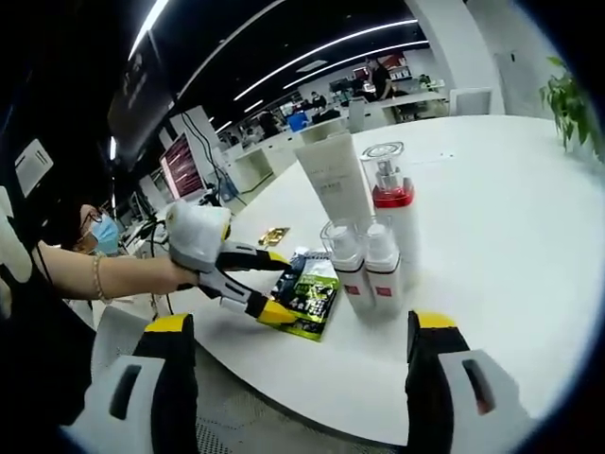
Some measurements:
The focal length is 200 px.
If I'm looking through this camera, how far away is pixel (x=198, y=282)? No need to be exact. approximately 0.22m
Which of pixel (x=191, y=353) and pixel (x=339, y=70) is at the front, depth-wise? pixel (x=191, y=353)
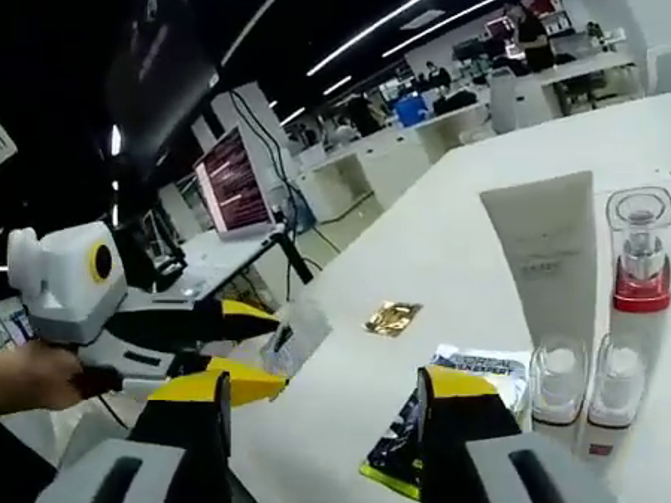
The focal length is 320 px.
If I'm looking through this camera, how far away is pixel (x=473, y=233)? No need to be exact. approximately 0.51m
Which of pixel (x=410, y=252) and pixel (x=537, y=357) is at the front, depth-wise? pixel (x=537, y=357)
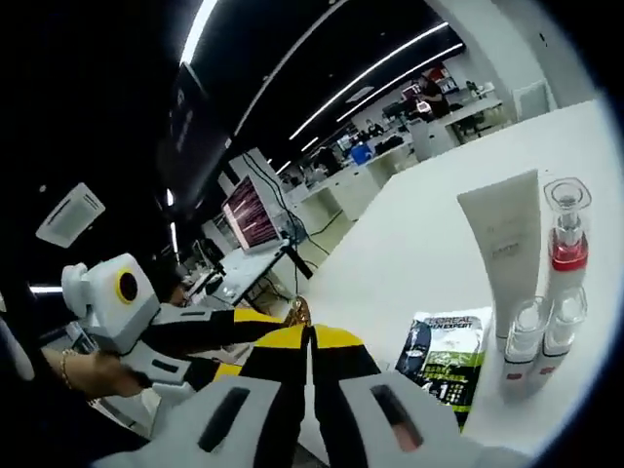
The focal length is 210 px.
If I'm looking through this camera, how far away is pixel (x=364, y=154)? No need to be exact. approximately 2.66m
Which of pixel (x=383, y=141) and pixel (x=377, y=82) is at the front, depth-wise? pixel (x=383, y=141)
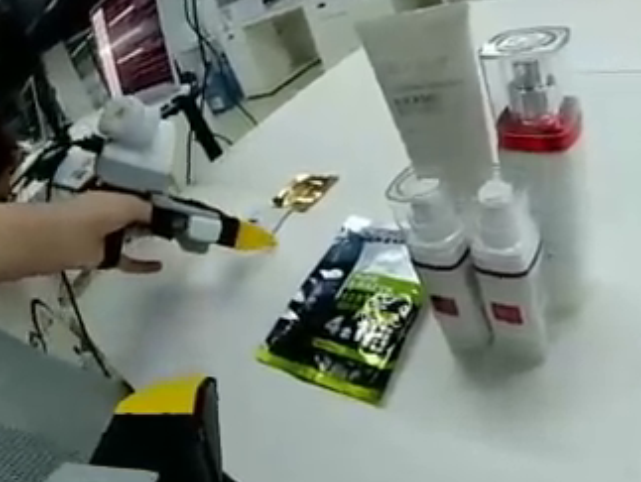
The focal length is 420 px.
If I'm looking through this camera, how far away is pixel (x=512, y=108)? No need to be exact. approximately 0.17m
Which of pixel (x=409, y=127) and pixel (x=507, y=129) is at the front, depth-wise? pixel (x=507, y=129)
